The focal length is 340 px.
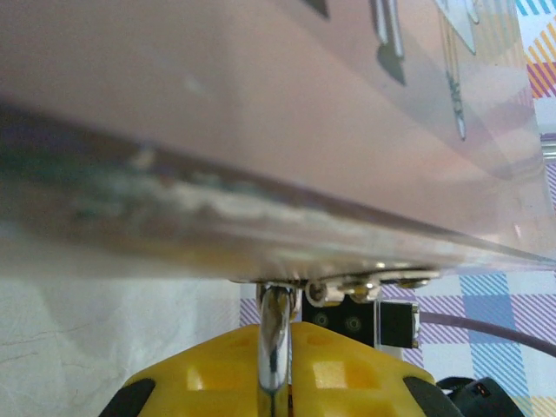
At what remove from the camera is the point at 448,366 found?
633 mm

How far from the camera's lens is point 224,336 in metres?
0.079

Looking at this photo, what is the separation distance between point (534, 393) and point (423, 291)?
24.8 cm

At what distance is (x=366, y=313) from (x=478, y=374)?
1.975 feet

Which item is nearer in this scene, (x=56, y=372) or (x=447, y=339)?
(x=56, y=372)

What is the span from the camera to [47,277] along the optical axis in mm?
159

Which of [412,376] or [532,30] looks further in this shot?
[532,30]

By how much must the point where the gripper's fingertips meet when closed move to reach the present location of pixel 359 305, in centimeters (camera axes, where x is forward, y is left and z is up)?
(9.4, -4.7, -1.7)

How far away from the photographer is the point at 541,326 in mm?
634

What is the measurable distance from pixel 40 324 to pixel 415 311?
18.8 centimetres

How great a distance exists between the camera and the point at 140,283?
25.1 centimetres

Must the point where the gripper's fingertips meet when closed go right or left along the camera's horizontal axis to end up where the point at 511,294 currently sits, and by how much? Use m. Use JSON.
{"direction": "right", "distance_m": 0.462}

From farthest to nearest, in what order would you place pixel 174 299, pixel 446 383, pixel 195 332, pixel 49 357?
pixel 195 332 > pixel 174 299 > pixel 446 383 > pixel 49 357

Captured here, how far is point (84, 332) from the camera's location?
0.184 m

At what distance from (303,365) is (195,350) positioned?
0.023 meters

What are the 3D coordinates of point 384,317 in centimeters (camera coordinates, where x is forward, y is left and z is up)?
(18.6, -6.1, -5.9)

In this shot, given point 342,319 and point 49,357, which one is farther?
point 342,319

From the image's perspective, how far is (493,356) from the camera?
0.629m

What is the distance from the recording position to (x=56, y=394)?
0.533ft

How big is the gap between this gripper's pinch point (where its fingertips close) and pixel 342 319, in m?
0.108

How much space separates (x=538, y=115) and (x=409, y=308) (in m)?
0.629

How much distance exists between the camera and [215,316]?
455mm

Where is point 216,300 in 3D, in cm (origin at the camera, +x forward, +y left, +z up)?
(46.3, 7.6, -12.3)

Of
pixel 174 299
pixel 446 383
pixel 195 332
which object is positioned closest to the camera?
pixel 446 383

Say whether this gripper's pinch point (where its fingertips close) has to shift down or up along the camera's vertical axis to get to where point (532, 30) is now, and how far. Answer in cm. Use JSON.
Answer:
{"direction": "up", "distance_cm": 25.9}

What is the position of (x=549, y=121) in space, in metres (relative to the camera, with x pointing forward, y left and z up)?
(0.630, -0.516, 0.165)

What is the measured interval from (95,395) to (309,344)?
0.177 m
